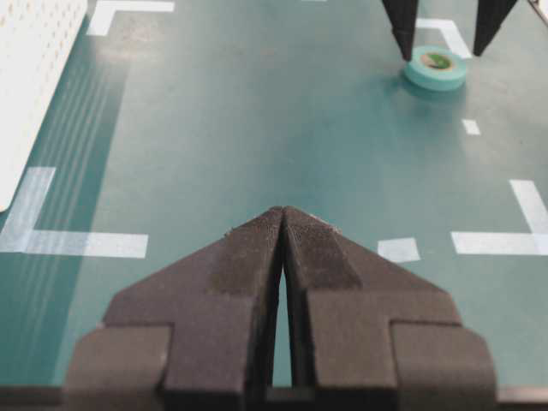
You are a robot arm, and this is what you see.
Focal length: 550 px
Prompt: how far is the tape near column 423, row 76 from pixel column 459, row 157 in real life
In cm, please. Tell me briefly.
Response: approx 8.9 cm

Prompt: I'd like to know the distance between pixel column 264, row 32 and pixel column 131, row 180. In cm, please. Tell me briefly.
Response: Best guess: 21.5 cm.

Prompt: Is the tape near column 423, row 76 out past 20 cm from the camera? Write 1 for yes and 0 for no.
Response: 1

Prompt: What depth would a depth sensor at the camera report for pixel column 365, row 47? In cm, please. Tell me briefly.
Response: Depth: 49.1 cm.

Prompt: Range to pixel column 287, row 44? In cm, please. Answer in a sentence.
Response: The camera is 48.4 cm from pixel column 287, row 44.

Prompt: How far away from the viewer does pixel column 77, row 270 sit? In cm, please. Tell me briefly.
Response: 30.6 cm, roughly.

